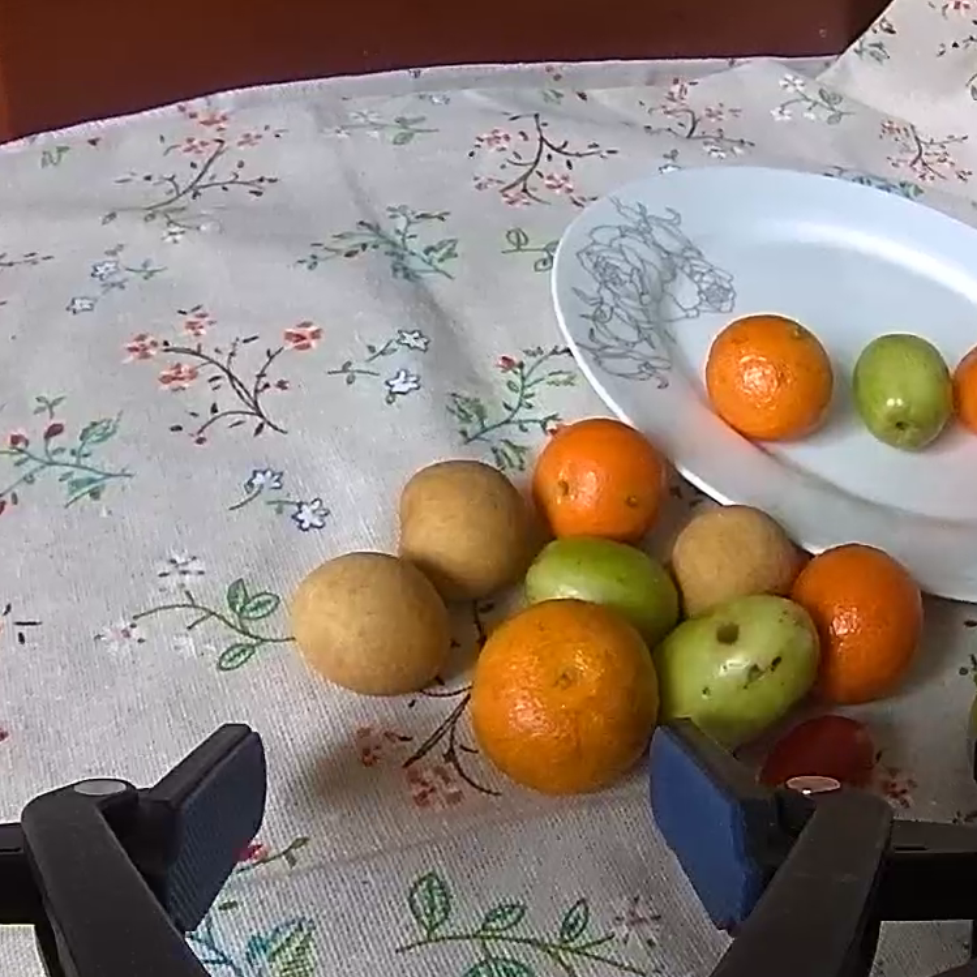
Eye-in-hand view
Should a rope on the green fruit @ (900, 375) be pulled rightwards to centre it in the frame?
no
Suppose the right side of the image were blacked out. Would the green fruit @ (900, 375) be hidden?
yes
Suppose the robot wants the white plate @ (675, 256) dead centre in its view. Should it rotate the camera left or right?
right
